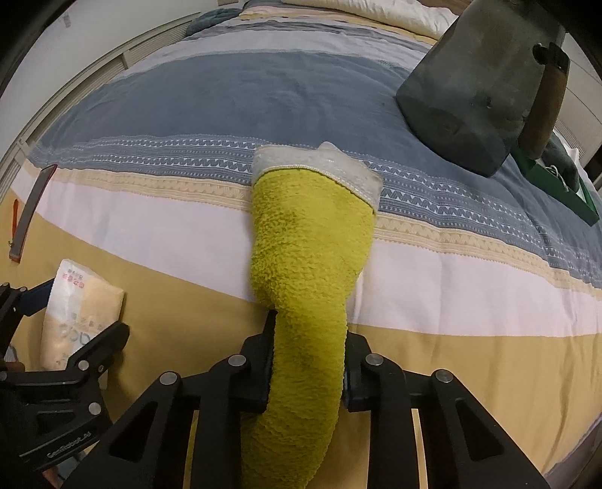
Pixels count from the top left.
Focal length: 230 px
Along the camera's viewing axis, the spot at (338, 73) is 25.9 centimeters out.
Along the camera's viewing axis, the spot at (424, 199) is 15.6 centimeters out.
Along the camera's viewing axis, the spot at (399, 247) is 13.7 centimeters out.
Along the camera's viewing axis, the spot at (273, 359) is 8.0 centimeters out.
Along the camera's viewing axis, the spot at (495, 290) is 12.5 centimeters out.
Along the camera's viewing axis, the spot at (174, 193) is 15.5 centimeters out.
